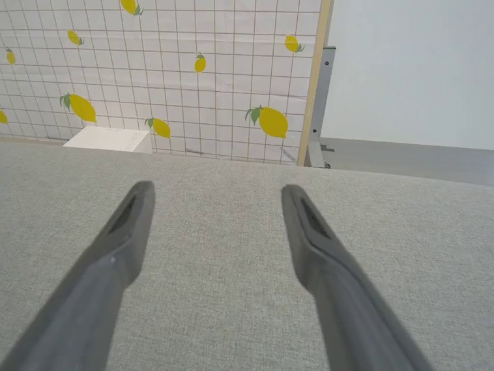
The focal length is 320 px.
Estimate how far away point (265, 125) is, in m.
0.91
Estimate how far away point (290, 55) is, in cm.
79.3
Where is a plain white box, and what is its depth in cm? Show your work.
Pixel: (107, 138)
Edge pixels: (74, 135), (151, 142)
Size in pixels = sqrt((151 - 74)**2 + (142 - 135)**2) = 77 px
Physical size ~ 24.1 cm
Depth = focal length * physical size / size in pixels = 320 * 24.1 / 77 = 100.2 cm
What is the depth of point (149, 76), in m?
0.91
